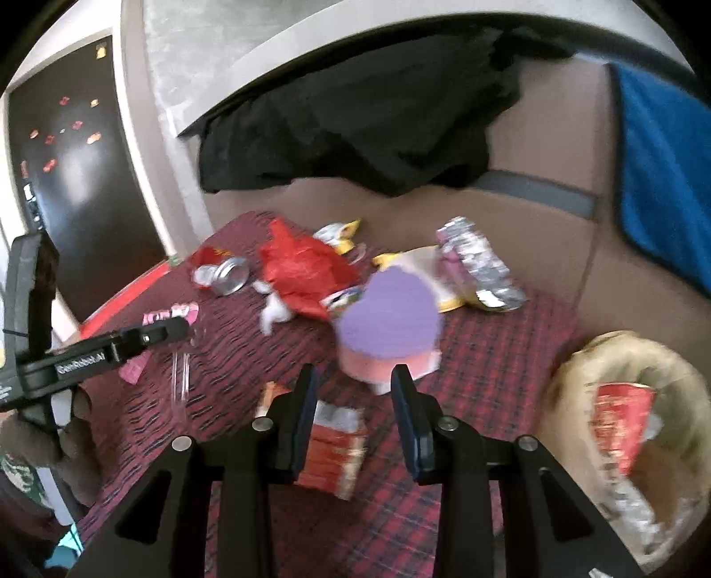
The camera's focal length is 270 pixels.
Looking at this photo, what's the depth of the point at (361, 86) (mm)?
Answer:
Roughly 216 millimeters from the viewpoint.
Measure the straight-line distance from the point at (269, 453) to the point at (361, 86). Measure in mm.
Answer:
Roughly 305 millimeters in a straight line.
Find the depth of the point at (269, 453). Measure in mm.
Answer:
68 millimeters, roughly.
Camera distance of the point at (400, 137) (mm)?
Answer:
Roughly 225 millimeters from the viewpoint.
